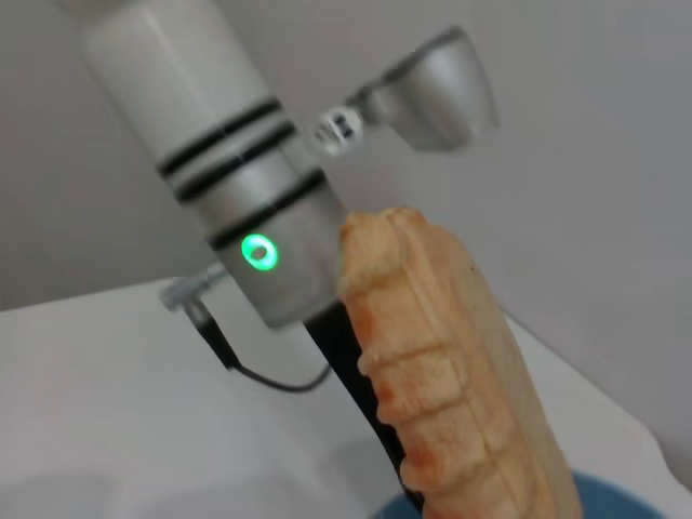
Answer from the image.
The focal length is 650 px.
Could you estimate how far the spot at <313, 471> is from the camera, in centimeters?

Somewhere near 46.1 cm.

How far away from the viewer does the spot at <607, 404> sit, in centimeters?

It's roughly 53.2 cm from the lens.

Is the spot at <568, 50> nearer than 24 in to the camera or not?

yes

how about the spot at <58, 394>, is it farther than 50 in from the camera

no

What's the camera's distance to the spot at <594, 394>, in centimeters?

54.3 cm from the camera.

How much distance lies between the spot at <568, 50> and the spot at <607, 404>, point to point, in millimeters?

Estimated: 278 mm.

